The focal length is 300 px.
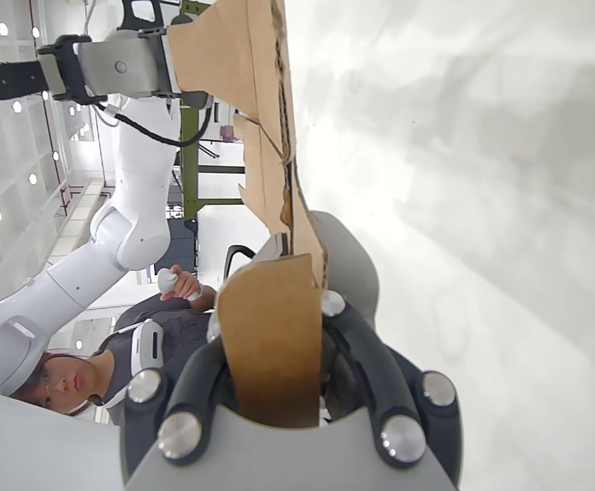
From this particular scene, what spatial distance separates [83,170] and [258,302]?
7855 mm

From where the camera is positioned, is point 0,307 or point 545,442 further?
point 0,307

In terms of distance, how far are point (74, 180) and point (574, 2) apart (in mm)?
7966

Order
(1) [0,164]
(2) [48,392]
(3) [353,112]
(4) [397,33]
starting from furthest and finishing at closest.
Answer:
(1) [0,164]
(2) [48,392]
(3) [353,112]
(4) [397,33]

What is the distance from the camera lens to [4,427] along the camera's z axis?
0.983 ft

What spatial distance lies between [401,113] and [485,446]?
1.046 ft

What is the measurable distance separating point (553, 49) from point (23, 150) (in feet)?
25.633

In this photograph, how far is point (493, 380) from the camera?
23.2 centimetres

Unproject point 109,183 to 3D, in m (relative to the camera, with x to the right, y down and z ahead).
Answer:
(-4.153, -1.355, 6.331)

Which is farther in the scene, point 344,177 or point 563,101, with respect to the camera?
point 344,177

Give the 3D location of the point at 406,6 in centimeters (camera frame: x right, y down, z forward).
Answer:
(10.7, -23.7, 26.7)

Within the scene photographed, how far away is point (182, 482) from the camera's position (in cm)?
5.4

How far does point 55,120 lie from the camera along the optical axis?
5.794 meters

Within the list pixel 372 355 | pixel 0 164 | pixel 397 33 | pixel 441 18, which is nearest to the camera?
pixel 372 355

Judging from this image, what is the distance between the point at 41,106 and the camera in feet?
18.645

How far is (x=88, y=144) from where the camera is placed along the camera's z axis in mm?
6054

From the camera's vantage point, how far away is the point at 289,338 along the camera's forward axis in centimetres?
7.9

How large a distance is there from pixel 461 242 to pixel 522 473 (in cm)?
18.6

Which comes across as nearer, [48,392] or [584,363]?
[584,363]

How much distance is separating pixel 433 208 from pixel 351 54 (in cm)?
23.7

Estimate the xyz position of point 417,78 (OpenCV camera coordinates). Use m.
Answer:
(0.114, -0.162, 0.269)

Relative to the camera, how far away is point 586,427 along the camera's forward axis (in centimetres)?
17.0

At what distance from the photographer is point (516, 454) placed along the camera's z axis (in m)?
0.217
